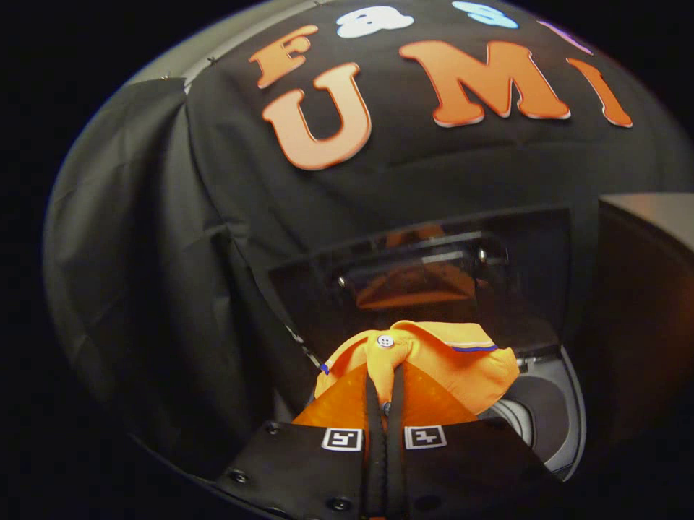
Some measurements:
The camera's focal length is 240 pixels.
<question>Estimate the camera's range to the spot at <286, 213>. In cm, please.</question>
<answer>76 cm</answer>
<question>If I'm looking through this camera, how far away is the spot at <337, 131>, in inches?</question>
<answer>22 in</answer>
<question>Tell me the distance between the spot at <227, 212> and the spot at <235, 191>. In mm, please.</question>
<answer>92 mm</answer>
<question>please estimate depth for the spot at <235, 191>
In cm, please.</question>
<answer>77 cm</answer>
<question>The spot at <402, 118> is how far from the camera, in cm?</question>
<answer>48 cm</answer>
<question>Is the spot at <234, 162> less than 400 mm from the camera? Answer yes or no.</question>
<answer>No</answer>
